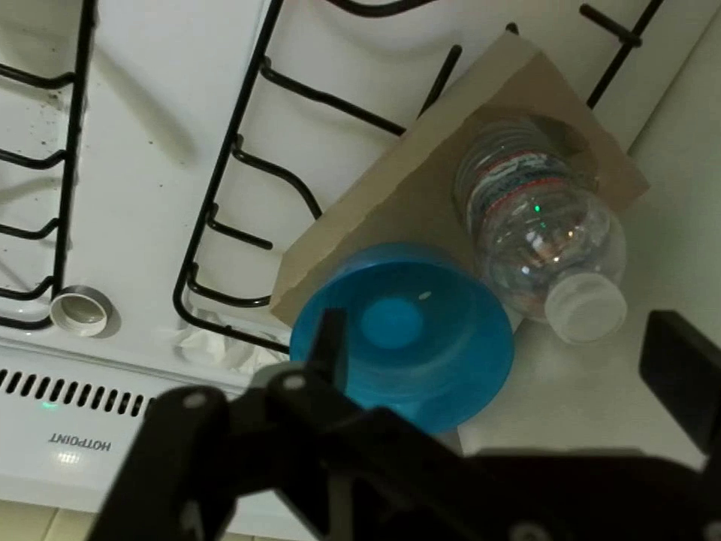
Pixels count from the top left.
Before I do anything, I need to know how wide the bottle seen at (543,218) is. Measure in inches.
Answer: Something like 2.6 inches.
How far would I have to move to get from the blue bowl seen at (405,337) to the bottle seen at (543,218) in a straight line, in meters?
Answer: Estimated: 0.134 meters.
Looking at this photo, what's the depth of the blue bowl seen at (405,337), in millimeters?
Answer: Looks like 346 millimeters.
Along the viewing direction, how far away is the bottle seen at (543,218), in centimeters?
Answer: Maybe 24.4 centimeters.
